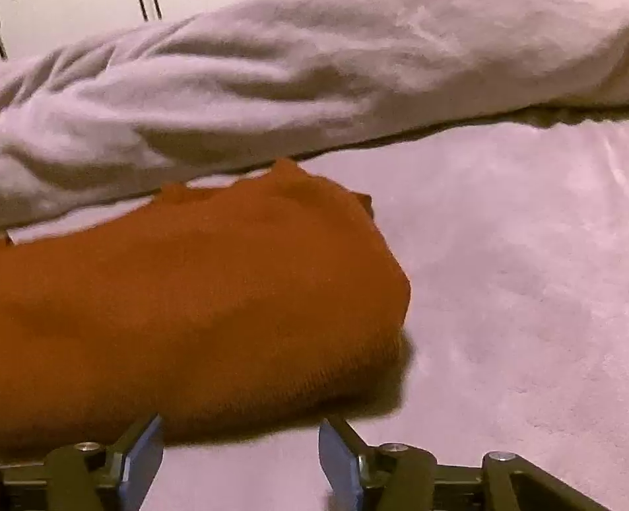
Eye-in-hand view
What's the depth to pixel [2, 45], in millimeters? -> ~1891 millimeters
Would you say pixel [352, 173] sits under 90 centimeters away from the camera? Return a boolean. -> True
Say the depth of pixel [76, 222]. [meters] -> ~0.441 meters
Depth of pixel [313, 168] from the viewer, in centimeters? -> ~43.9 centimeters
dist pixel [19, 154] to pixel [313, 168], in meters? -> ~0.314 meters
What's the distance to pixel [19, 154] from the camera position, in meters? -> ~0.453 meters
